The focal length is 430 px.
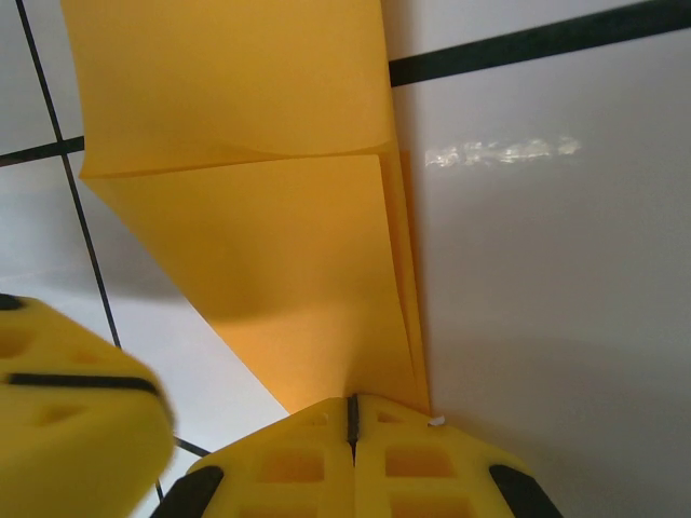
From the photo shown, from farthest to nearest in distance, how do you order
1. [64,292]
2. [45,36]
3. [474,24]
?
[64,292]
[45,36]
[474,24]

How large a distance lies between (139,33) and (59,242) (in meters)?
0.09

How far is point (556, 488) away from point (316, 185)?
0.07 meters

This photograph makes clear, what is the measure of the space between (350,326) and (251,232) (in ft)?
0.09

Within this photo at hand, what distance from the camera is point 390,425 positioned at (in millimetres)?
76

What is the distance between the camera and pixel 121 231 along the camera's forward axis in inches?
4.98

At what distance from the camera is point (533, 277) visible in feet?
0.22

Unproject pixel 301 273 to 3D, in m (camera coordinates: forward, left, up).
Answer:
(0.087, 0.009, -0.002)

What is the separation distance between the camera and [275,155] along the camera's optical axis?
0.08 metres

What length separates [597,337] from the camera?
6.3 centimetres

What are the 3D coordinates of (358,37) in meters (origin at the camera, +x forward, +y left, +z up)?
(0.067, -0.002, 0.036)

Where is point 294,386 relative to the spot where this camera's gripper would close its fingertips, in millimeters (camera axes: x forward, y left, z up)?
(8, 14, 5)

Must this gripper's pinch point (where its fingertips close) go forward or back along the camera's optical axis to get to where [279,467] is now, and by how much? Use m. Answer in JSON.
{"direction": "back", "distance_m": 0.021}

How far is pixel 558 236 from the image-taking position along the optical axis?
6.2 cm

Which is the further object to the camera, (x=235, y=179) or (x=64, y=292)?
(x=64, y=292)

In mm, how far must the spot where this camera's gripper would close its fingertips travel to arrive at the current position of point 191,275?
53

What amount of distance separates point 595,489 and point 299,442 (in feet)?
0.16

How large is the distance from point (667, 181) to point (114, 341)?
0.525 ft

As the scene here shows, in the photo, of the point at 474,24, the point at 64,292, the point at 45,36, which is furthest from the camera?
the point at 64,292

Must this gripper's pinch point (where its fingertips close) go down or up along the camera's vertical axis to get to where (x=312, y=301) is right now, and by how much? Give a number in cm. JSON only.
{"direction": "up", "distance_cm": 2.7}

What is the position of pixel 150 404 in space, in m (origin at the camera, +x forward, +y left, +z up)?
(0.071, 0.033, -0.024)

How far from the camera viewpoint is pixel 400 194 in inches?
2.85

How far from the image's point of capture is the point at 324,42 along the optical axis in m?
0.07

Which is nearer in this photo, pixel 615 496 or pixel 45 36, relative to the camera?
pixel 615 496

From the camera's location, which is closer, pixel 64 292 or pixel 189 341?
pixel 189 341

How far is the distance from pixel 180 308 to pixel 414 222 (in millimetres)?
78

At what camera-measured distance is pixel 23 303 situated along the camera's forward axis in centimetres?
8.5
